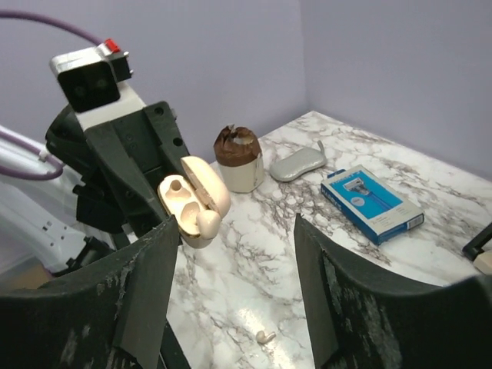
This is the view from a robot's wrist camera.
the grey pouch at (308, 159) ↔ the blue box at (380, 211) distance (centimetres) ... 25.0
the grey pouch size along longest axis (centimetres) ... 16.2
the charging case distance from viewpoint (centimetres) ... 19.6
